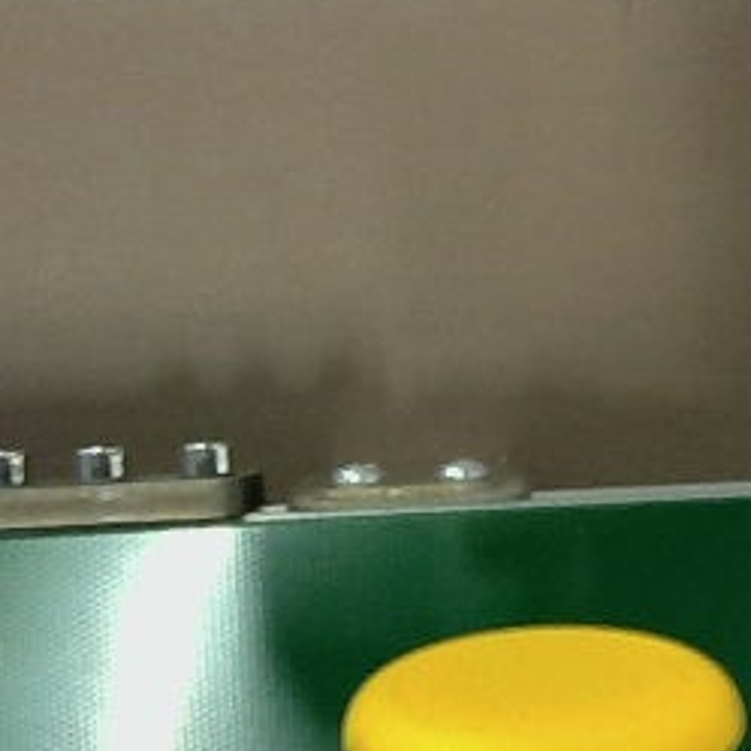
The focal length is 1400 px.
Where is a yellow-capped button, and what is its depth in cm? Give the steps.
Position in the image: (538, 731)
Edges: (345, 732), (743, 732)
Size in pixels = 743 − 345 = 398 px
Physical size ≈ 4.0 cm
Distance from the camera = focal length × physical size ÷ size in pixels = 1400 × 4.0 ÷ 398 = 14.1 cm
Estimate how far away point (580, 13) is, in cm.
25.9
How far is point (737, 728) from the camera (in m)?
0.14
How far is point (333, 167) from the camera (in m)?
0.26
